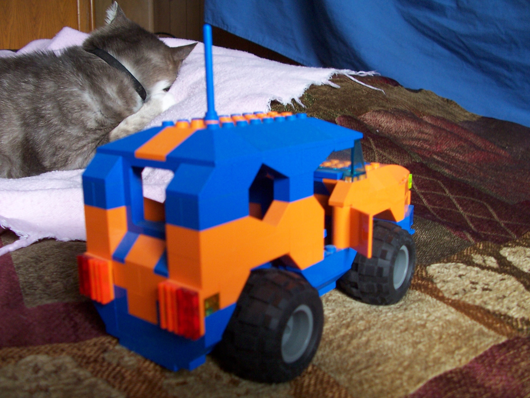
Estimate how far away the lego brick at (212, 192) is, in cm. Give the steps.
Edges: (166, 195), (248, 195)
Actual span ≈ 2.8 cm
Span in pixels = 248 - 166 = 82 px
Focal length ≈ 540 px
Distance from the camera = focal length × actual span / span in pixels = 540 × 2.8 / 82 = 18.4 cm
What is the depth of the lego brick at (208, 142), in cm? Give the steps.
Edges: (154, 140), (254, 144)
Actual span ≈ 3.5 cm
Span in pixels = √((254 - 154)² + (144 - 140)²) = 100 px
Distance from the camera = focal length × actual span / span in pixels = 540 × 3.5 / 100 = 18.9 cm
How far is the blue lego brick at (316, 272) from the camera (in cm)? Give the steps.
Edges: (287, 270), (354, 249)
Actual span ≈ 3.1 cm
Span in pixels = √((354 - 287)² + (270 - 249)²) = 70 px
Distance from the camera = focal length × actual span / span in pixels = 540 × 3.1 / 70 = 23.9 cm
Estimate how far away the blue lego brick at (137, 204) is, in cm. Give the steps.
Edges: (124, 160), (164, 238)
Actual span ≈ 3.2 cm
Span in pixels = √((164 - 124)² + (238 - 160)²) = 88 px
Distance from the camera = focal length × actual span / span in pixels = 540 × 3.2 / 88 = 19.6 cm
